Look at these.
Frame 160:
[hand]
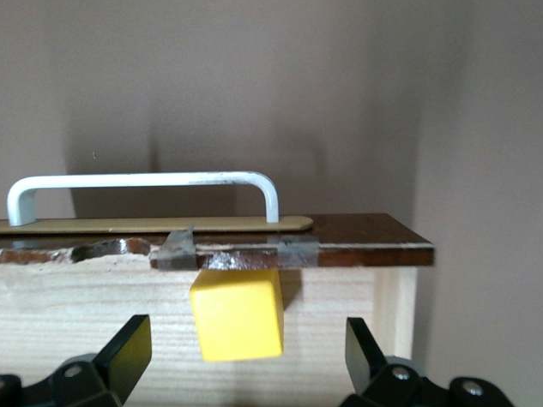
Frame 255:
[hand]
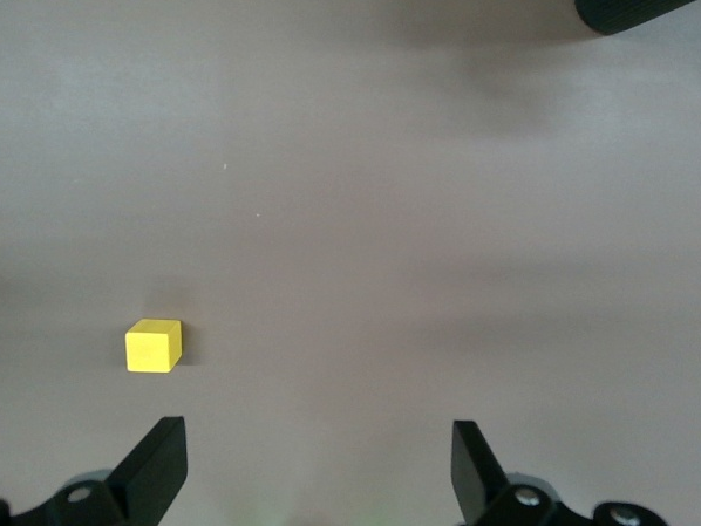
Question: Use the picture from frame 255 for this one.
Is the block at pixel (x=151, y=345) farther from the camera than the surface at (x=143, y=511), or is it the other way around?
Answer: the block at pixel (x=151, y=345)

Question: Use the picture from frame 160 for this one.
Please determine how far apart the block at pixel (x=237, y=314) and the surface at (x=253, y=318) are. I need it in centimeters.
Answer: 1.0 cm

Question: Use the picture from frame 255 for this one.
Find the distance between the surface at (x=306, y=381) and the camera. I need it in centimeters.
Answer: 59.8 cm

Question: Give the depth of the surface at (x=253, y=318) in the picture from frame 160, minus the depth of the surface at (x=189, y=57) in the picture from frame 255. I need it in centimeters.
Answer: -31.4 cm

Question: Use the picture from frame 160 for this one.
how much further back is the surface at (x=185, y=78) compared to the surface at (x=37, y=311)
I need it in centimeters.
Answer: 6.3 cm

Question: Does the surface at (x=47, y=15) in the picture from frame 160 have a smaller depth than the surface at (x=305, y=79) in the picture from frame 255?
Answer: yes

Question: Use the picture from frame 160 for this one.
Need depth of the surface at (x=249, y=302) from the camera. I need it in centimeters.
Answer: 18.8 cm

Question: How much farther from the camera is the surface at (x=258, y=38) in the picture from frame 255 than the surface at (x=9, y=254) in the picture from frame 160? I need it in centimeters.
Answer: 32.8 cm

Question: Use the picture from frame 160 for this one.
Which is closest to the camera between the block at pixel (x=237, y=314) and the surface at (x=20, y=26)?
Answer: the block at pixel (x=237, y=314)

